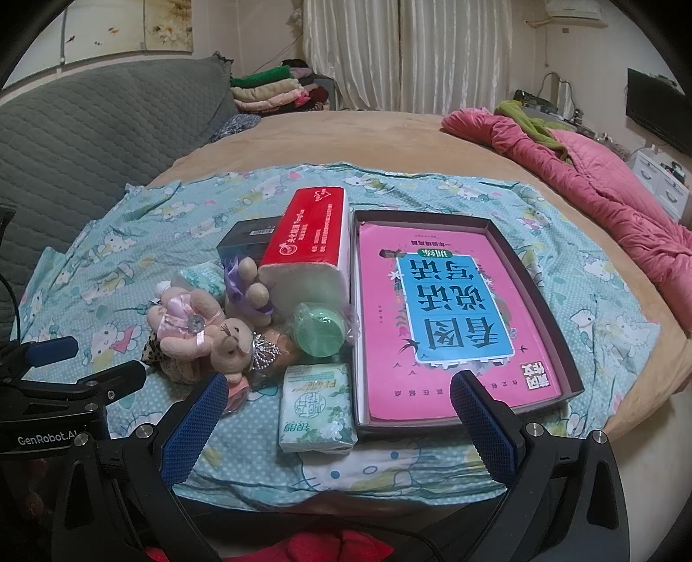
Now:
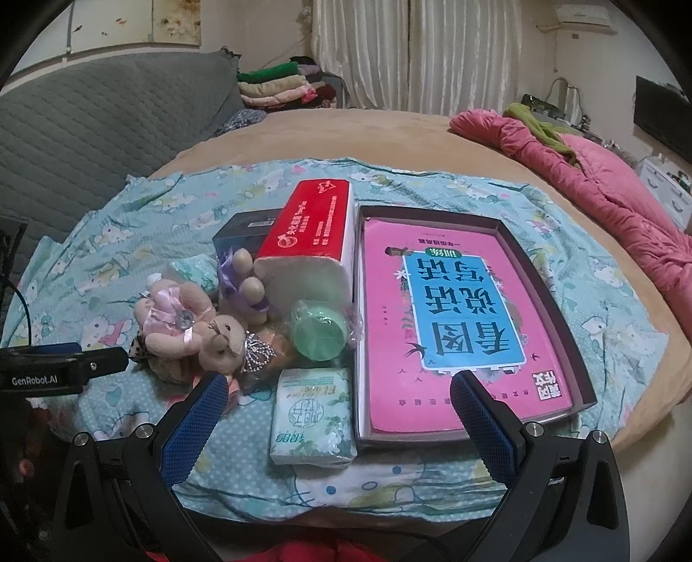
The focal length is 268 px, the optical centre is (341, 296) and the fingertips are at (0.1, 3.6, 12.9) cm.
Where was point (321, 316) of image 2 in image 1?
[321, 316]
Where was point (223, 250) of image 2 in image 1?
[228, 259]
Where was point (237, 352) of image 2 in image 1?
[246, 351]
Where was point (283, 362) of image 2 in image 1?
[288, 360]
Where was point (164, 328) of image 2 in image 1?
[177, 332]
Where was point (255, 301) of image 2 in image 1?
[261, 305]
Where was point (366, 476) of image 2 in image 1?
[367, 461]
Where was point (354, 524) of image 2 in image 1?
[356, 510]
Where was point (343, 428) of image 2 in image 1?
[344, 417]
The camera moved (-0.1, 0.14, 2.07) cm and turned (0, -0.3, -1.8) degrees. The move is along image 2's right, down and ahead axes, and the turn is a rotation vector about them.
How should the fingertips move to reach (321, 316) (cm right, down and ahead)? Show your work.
Match in image 1: (321, 316)
Lens distortion: small
Without the rotation = (321, 316) rotated by (0, 0.3, 1.8) degrees = (322, 315)
Shift in x = 322 - 321 = 1 px, too small to triangulate
Depth by eye: about 18.9 cm
Right of the camera = (x - centre x) * depth / focal length = (321 - 341) * 18.9 / 268 = -1.4 cm
Down from the camera = (y - centre y) * depth / focal length = (316 - 296) * 18.9 / 268 = 1.4 cm
Offset = (right, down, depth) - fingertips = (-1.4, 1.4, 18.9) - (0.1, 3.6, 12.9) = (-1.5, -2.2, 6.0) cm
If I closed now, would that point be between the fingertips? no
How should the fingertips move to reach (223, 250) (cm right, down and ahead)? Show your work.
Match in image 1: (228, 259)
Lens distortion: small
Without the rotation = (228, 259) rotated by (0, 0.3, 1.8) degrees = (231, 256)
Shift in x = 231 - 223 = 8 px, too small to triangulate
Depth by eye: about 27.7 cm
Right of the camera: about -13.2 cm
Down from the camera: about -5.1 cm
Offset = (right, down, depth) - fingertips = (-13.2, -5.1, 27.7) - (0.1, 3.6, 12.9) = (-13.3, -8.7, 14.8) cm
If I closed now, would that point be between the fingertips? no
